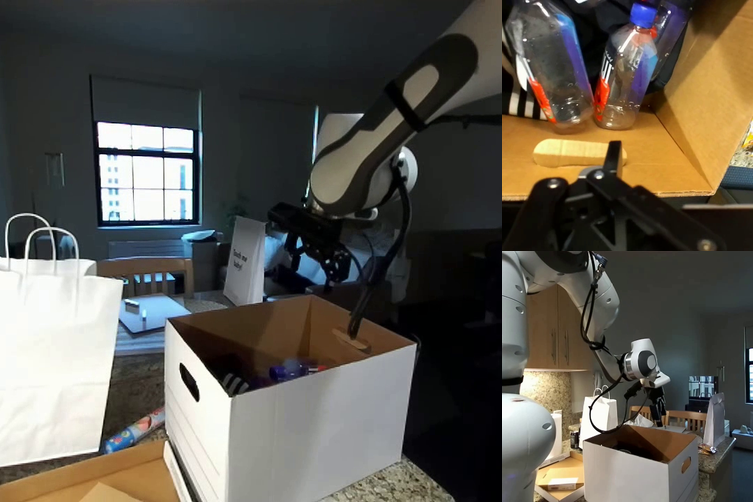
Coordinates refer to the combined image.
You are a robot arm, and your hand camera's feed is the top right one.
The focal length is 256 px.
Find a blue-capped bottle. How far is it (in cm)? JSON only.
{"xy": [626, 74], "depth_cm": 33.6}
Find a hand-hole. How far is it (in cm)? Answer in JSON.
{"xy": [570, 152], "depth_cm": 28.7}
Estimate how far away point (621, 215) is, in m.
0.092
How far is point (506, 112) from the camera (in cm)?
34.5
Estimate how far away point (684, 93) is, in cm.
42.5
